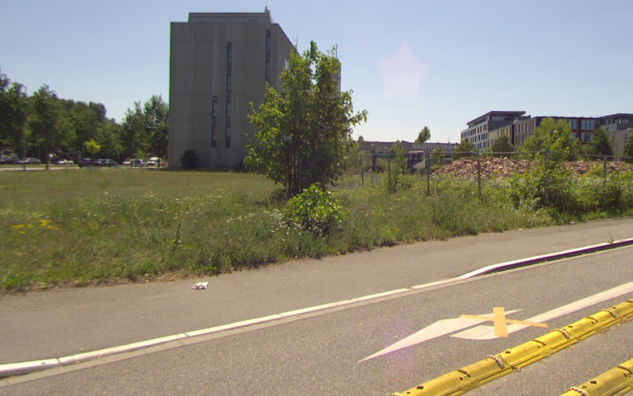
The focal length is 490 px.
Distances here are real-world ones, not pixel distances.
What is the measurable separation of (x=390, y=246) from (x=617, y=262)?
12.7 feet

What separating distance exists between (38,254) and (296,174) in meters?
10.6

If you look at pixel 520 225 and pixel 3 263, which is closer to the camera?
pixel 3 263

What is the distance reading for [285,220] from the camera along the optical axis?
9096mm

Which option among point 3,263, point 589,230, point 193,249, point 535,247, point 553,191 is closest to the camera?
point 3,263

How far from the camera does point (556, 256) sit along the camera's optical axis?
8.42 metres

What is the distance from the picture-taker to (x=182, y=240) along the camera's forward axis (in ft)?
27.1

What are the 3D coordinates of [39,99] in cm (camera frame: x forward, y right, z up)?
(6294, -3332, 1166)

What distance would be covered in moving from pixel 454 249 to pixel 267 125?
31.8 ft

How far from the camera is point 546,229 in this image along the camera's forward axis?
11.7m

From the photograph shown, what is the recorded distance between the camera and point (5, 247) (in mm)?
7671

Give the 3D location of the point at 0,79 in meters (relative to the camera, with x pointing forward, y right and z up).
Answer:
(54.26, -32.63, 11.91)

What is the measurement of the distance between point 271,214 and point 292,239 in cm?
76

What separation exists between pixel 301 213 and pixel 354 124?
7993mm

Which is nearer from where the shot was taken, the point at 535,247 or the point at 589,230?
the point at 535,247

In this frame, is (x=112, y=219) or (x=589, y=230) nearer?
(x=112, y=219)

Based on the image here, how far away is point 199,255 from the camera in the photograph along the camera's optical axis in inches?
291

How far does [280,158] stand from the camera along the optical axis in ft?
53.0

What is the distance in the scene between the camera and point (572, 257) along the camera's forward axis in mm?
8397

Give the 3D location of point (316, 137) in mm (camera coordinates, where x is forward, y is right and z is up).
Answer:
(16456, 21, 1952)

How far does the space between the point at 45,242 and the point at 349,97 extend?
10.9 metres

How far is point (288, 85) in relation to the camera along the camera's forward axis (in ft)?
56.9

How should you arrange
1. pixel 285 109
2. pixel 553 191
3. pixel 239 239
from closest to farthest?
pixel 239 239 < pixel 553 191 < pixel 285 109
